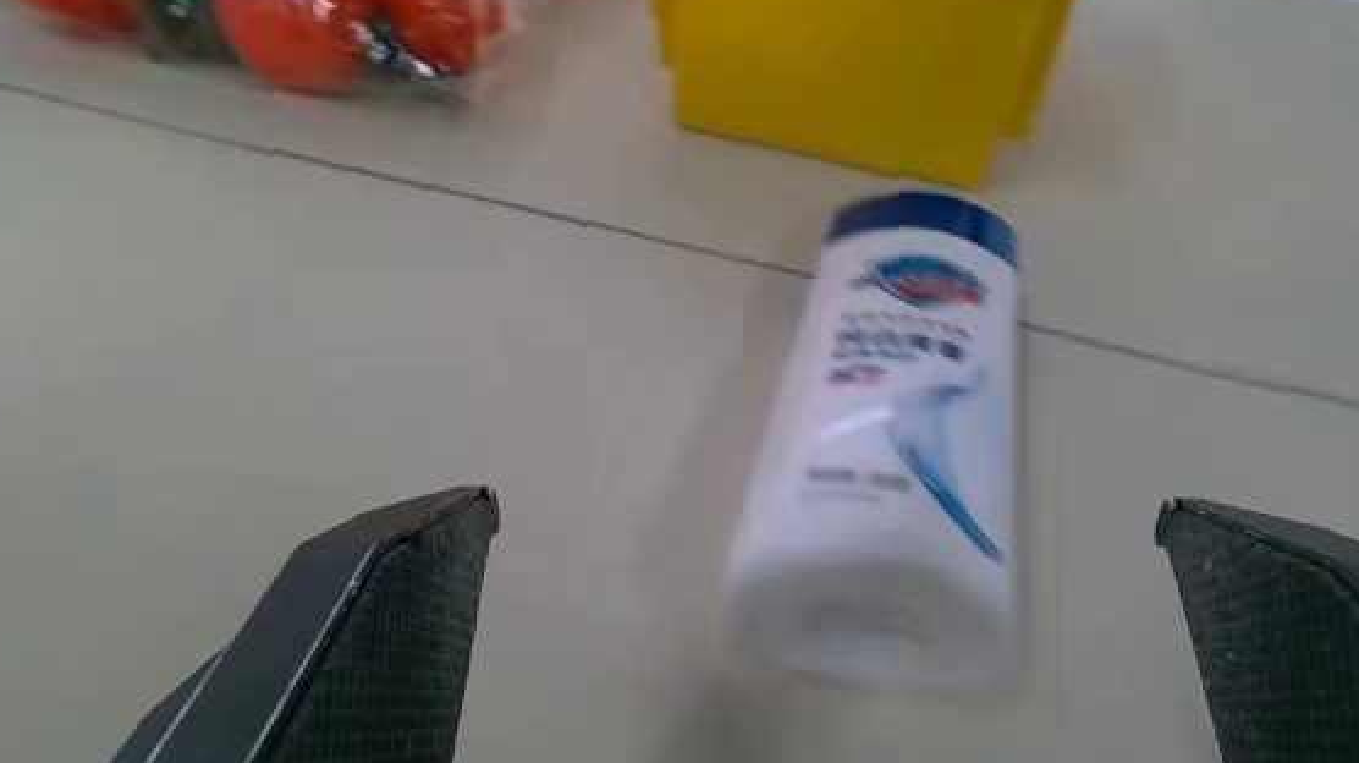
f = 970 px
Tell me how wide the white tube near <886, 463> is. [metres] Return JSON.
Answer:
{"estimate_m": 0.049}
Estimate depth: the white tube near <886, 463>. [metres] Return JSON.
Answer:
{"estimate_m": 0.158}
